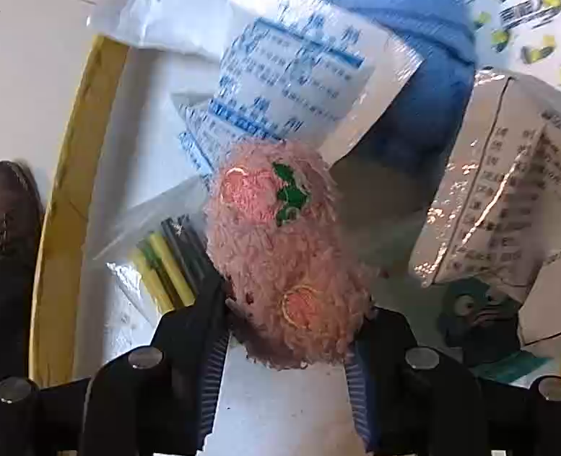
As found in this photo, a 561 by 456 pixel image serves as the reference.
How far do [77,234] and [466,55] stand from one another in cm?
14.1

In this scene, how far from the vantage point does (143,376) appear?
7.6cm

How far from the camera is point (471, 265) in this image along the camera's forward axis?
9.6cm

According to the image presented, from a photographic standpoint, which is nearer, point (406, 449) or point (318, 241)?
point (406, 449)

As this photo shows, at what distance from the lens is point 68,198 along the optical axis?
12.5cm

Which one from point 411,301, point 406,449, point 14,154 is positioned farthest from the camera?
point 14,154

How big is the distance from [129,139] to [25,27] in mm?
599

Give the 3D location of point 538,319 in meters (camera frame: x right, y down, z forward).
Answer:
(0.062, 0.025, 0.094)

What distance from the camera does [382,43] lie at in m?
0.113

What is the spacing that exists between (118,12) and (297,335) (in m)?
0.112

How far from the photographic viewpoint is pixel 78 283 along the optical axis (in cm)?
13.8

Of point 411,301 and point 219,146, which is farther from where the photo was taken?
point 411,301

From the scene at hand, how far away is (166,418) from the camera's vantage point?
0.073m

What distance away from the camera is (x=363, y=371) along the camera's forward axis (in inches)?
3.28

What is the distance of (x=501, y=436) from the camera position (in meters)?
0.069

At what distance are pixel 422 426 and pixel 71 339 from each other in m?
0.115

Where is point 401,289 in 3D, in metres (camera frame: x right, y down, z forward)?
(0.043, 0.023, 0.156)

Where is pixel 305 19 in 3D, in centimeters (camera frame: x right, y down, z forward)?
(0.7, -6.1, 11.9)

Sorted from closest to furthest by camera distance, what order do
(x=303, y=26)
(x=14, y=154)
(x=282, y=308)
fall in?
1. (x=282, y=308)
2. (x=303, y=26)
3. (x=14, y=154)

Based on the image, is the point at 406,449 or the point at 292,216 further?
the point at 292,216

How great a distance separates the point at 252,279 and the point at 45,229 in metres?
0.066

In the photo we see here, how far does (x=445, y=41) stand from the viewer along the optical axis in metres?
0.123

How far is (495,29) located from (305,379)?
0.148 m
